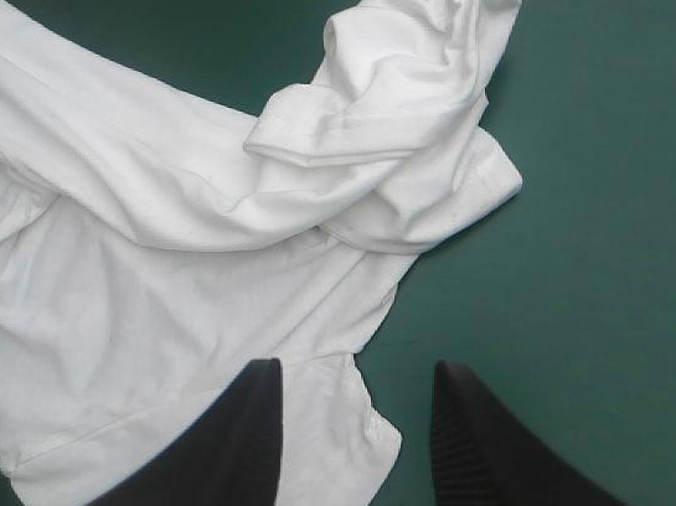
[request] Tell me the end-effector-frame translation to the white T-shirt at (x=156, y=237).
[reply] left 134 millimeters; down 72 millimeters; forward 291 millimeters
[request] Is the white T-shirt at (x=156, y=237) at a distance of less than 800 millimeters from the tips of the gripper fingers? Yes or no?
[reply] yes
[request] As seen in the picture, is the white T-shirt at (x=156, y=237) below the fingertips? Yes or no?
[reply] no
